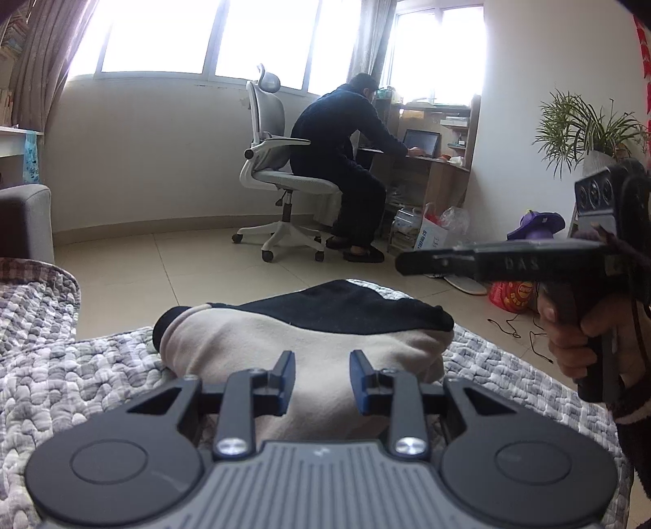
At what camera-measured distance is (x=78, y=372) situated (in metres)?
0.19

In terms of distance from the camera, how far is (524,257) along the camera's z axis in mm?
143

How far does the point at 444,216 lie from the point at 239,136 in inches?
57.19

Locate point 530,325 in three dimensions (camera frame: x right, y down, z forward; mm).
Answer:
(1169, 212, 1398)

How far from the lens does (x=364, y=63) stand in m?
1.93

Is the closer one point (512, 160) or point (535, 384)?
point (535, 384)

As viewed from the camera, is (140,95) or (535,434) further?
(140,95)

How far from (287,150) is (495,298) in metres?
1.49

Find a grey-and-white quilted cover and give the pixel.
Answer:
(61, 379)

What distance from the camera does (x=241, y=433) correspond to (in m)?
0.07

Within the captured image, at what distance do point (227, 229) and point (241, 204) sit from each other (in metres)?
0.21

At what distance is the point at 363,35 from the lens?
6.028ft

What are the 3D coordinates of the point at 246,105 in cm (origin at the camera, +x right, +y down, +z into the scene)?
(-51.5, -126.6, 180.8)

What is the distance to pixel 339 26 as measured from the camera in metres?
1.86

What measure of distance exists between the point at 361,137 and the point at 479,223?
1.12m

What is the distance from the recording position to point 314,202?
2435mm

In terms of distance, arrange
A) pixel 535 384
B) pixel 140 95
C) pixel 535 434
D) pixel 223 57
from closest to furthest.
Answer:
pixel 535 434 → pixel 535 384 → pixel 140 95 → pixel 223 57

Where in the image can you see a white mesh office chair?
(281, 183)

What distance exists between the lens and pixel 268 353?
0.623 ft
